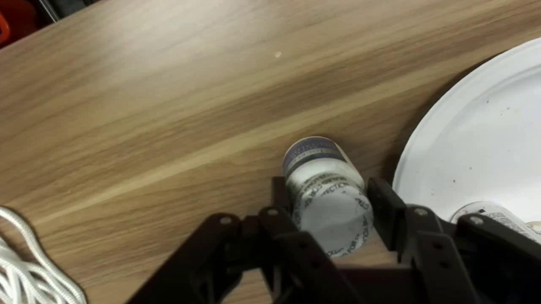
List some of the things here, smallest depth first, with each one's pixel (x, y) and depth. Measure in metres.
white plate: [481, 140], 0.222 m
white rope: [21, 282], 0.275 m
red plastic object: [18, 19], 1.030 m

